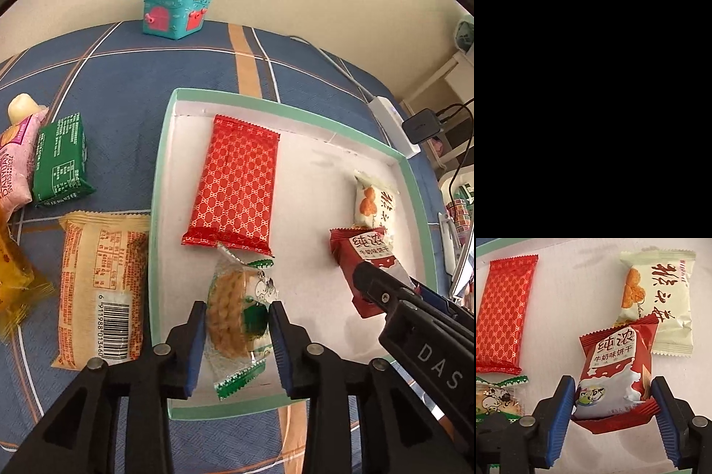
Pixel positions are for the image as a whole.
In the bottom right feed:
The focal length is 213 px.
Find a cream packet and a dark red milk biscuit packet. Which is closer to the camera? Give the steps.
Cream packet: at (661, 303), depth ~ 16.0 cm
Dark red milk biscuit packet: at (615, 372), depth ~ 11.5 cm
Compare the depths: 11.5 < 16.0
Answer: dark red milk biscuit packet
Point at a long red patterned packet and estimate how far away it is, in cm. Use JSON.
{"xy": [502, 317], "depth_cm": 17.5}
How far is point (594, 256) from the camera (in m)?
0.20
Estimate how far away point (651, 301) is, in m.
0.16
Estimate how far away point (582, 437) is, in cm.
15.3
